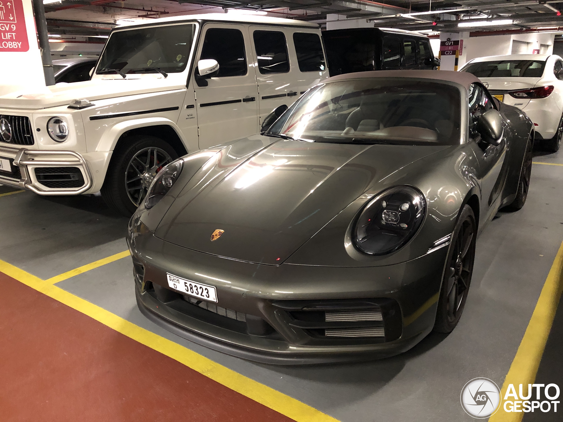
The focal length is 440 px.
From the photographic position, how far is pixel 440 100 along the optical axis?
2711mm

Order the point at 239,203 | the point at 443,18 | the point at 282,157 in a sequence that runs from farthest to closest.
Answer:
the point at 443,18, the point at 282,157, the point at 239,203

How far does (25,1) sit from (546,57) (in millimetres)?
7479

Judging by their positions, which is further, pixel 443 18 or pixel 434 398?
pixel 443 18

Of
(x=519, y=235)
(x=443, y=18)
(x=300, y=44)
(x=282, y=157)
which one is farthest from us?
(x=443, y=18)

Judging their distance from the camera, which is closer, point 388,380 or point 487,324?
point 388,380

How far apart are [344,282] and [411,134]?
1.29 m

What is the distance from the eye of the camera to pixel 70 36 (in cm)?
2184

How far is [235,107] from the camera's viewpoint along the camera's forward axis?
15.0 feet

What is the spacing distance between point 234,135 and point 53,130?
1.78m

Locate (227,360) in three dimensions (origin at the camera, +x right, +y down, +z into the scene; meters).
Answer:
(-0.27, 0.73, 2.15)

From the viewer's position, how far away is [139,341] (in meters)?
2.33

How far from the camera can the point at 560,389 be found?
190 centimetres

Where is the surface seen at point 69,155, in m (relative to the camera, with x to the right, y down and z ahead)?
(-1.69, -0.44, 3.50)

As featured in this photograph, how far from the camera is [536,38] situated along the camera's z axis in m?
29.4

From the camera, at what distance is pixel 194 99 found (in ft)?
13.8

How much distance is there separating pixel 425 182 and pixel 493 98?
1987 mm

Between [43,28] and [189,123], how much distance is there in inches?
133

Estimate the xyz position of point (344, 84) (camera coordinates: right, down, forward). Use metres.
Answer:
(0.45, -0.91, 3.13)

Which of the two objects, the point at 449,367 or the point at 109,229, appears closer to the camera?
the point at 449,367

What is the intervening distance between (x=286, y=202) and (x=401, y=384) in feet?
3.17

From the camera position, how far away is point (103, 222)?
13.6 ft

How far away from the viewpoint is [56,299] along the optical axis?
277 cm
